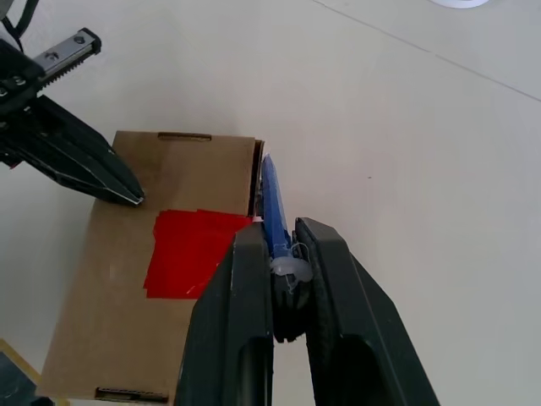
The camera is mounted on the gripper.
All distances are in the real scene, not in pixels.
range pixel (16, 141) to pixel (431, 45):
0.355m
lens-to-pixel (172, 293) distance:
0.158m
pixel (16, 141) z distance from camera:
0.160m
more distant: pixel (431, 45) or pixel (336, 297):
pixel (431, 45)
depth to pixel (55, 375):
0.141m
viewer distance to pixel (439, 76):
0.310m
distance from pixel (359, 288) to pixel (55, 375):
0.143m
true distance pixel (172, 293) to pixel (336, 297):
0.115m
